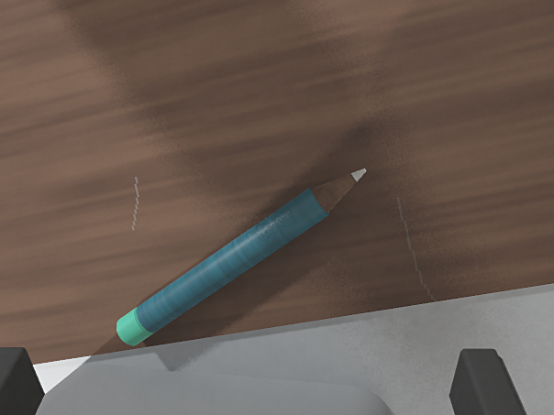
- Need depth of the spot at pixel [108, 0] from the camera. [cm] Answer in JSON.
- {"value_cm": 15.8}
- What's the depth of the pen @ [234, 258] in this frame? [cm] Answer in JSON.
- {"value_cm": 15.2}
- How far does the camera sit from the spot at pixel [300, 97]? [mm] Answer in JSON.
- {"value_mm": 153}
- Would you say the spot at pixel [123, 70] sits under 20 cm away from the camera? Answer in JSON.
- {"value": true}
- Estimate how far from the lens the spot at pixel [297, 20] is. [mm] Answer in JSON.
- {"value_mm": 150}
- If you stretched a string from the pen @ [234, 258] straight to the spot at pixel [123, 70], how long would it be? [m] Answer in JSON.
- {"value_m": 0.069}
